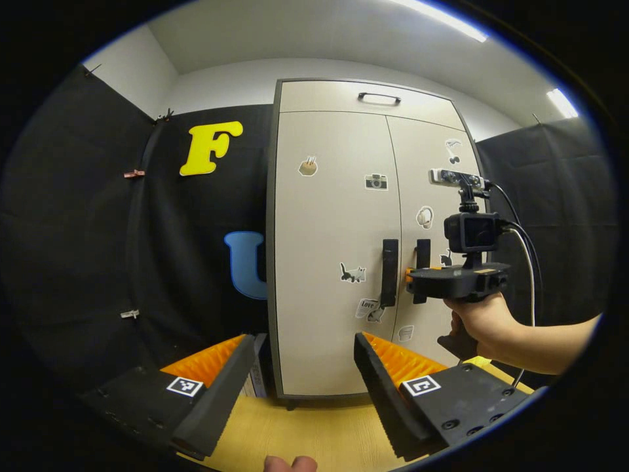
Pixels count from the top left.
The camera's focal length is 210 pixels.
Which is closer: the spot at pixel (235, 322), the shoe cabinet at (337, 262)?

It's the shoe cabinet at (337, 262).

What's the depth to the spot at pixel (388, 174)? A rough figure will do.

Maybe 0.41 m.

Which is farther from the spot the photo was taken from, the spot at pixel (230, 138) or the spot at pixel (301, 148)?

Probably the spot at pixel (230, 138).

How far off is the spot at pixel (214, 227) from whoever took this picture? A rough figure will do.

Roughly 0.76 m from the viewpoint.

